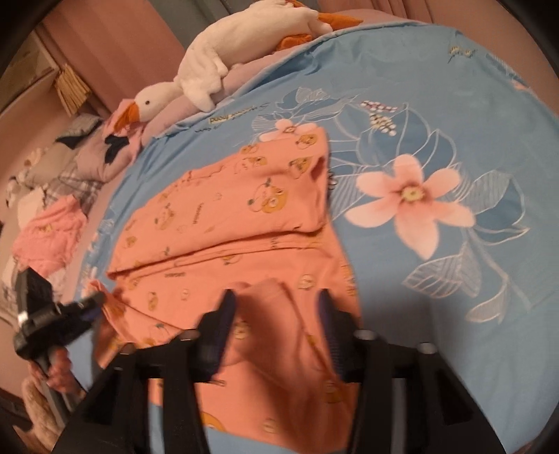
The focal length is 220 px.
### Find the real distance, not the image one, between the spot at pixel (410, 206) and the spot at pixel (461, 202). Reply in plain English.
Roughly 4.9 centimeters in a straight line.

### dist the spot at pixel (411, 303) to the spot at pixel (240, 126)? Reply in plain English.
They're about 38.7 centimeters apart.

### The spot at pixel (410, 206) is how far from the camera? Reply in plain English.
It's about 15.3 centimeters away.

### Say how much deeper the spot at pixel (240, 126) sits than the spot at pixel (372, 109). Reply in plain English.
Roughly 12.7 centimeters.

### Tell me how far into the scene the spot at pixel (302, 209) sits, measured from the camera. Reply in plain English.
About 18.1 centimeters.

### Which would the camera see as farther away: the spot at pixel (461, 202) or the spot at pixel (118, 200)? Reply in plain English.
The spot at pixel (118, 200) is the more distant one.

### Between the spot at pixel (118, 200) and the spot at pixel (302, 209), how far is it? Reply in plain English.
Straight line: 55.6 centimeters.

